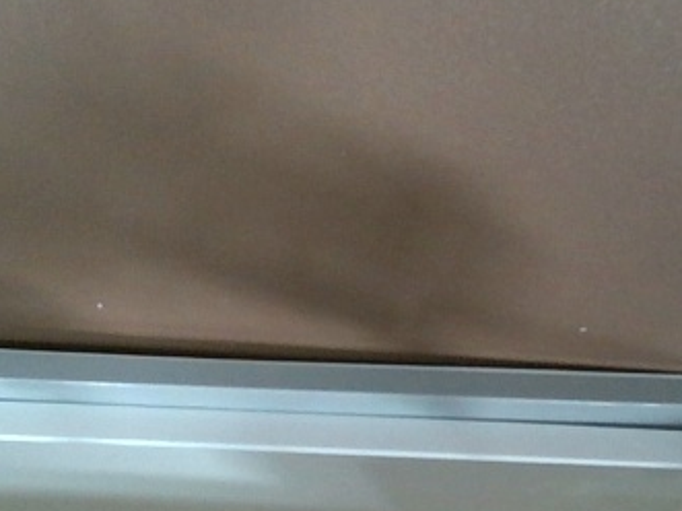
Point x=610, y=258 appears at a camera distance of 19 centimetres.
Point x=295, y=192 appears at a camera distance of 18 centimetres.
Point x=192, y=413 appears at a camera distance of 20 centimetres.
